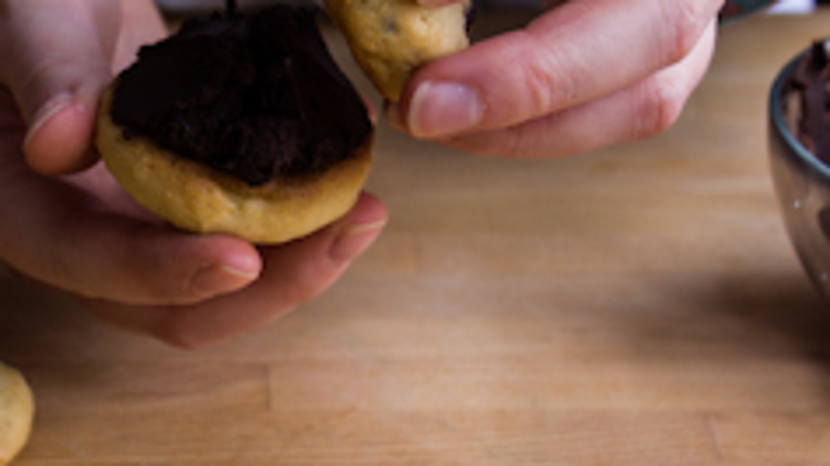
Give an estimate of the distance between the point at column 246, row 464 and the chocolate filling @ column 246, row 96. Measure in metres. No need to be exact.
0.10 m
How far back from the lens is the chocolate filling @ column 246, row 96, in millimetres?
430 mm
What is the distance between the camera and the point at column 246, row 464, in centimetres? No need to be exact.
48 cm
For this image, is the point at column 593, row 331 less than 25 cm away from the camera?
no
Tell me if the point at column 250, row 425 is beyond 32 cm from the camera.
yes
